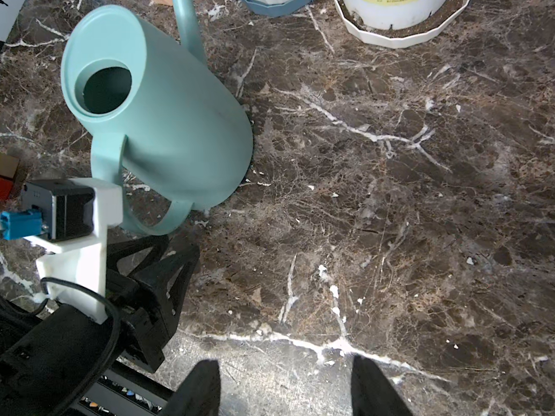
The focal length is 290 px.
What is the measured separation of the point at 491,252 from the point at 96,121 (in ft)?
1.214

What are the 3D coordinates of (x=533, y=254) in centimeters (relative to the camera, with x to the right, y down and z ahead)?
(24.9, 4.2, 27.6)

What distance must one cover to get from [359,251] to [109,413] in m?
0.346

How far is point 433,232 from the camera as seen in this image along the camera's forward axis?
0.984 ft

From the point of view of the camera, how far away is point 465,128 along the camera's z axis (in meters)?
0.313

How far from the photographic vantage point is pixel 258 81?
15.07 inches

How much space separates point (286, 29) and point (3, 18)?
56.5 centimetres

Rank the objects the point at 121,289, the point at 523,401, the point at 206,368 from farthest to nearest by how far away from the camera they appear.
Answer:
the point at 523,401 → the point at 121,289 → the point at 206,368

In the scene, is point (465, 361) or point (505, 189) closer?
point (465, 361)

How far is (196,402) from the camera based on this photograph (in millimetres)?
71

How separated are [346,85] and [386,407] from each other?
1.134 ft

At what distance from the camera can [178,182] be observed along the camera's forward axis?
0.289m

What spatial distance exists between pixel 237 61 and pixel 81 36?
0.687 ft

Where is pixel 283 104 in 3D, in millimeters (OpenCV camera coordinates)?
(8, -124, 368)

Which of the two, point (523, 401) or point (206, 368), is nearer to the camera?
point (206, 368)

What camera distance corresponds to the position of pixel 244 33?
0.403 meters

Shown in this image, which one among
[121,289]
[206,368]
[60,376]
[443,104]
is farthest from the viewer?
[443,104]

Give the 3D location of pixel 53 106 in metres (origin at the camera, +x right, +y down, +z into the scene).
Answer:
(-0.356, -0.151, 0.459)

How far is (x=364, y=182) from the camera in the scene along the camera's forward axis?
326 mm

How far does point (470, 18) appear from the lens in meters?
0.335

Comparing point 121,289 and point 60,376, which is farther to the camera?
point 121,289

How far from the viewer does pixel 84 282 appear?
20.9 centimetres

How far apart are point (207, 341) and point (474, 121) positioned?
14.87 inches
